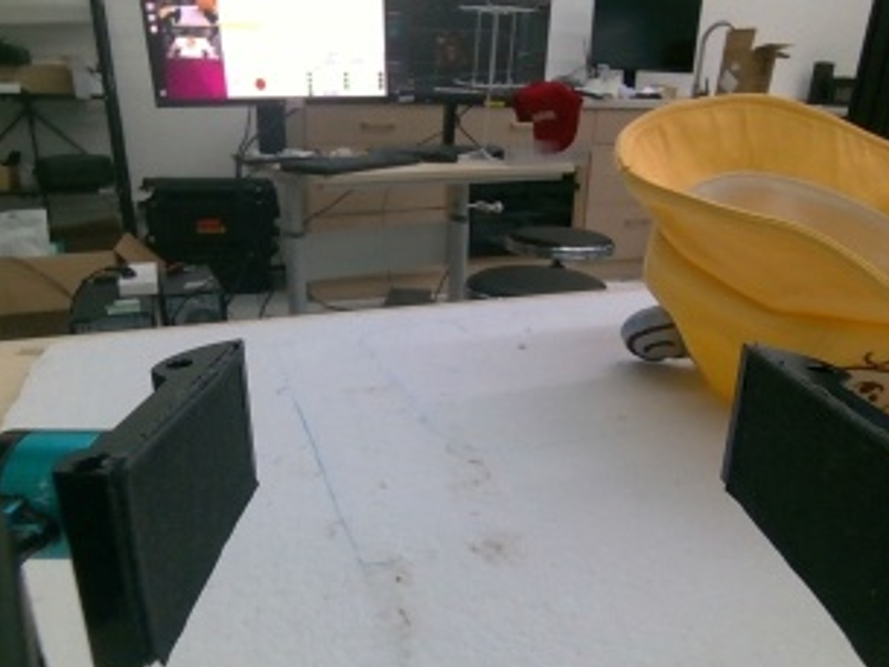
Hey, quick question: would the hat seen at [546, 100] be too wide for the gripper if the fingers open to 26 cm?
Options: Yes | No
No

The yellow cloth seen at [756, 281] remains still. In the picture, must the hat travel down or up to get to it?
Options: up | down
down

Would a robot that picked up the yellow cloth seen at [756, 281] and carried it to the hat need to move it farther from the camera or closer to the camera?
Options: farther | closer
farther

